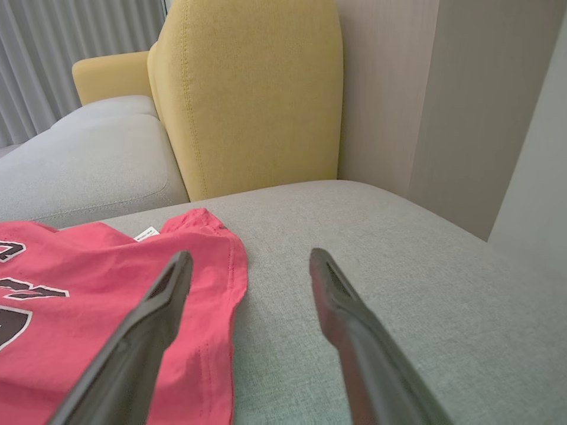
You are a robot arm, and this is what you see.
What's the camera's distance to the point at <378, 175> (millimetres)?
It's about 554 millimeters away.
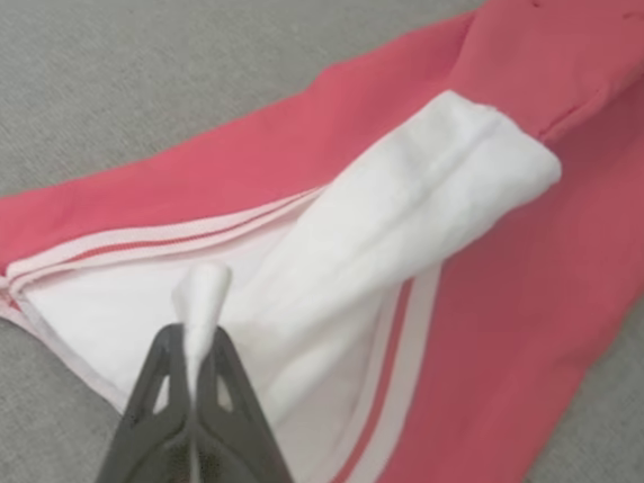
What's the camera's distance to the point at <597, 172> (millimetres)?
It's about 248 millimeters away.
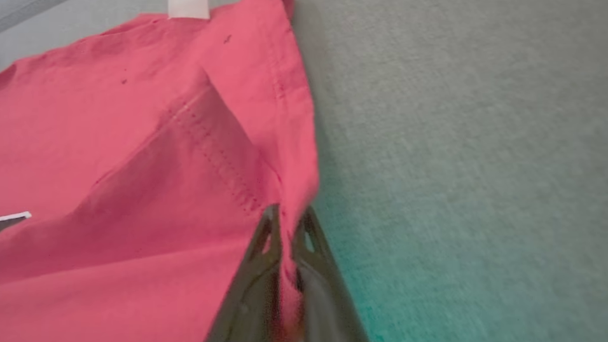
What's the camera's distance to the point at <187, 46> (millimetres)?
It's about 200 millimeters away.
